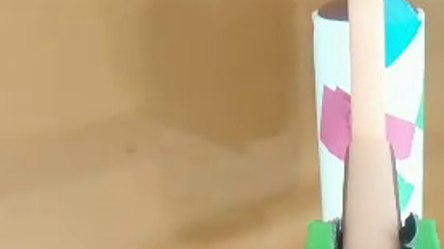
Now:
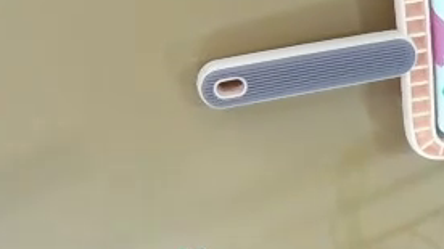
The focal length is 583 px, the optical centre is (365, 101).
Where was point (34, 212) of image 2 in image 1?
out of view
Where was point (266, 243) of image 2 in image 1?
out of view
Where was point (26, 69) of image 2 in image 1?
out of view
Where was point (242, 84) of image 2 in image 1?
moved
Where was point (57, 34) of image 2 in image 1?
out of view
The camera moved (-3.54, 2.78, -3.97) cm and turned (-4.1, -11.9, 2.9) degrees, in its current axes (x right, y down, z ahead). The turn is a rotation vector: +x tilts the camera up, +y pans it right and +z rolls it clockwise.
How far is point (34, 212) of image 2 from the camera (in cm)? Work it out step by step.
Same point in image 1: out of view, so can't triangulate
Estimated depth ≈ 29.0 cm
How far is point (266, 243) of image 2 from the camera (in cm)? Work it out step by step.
Same point in image 1: out of view, so can't triangulate
Estimated depth ≈ 34.6 cm
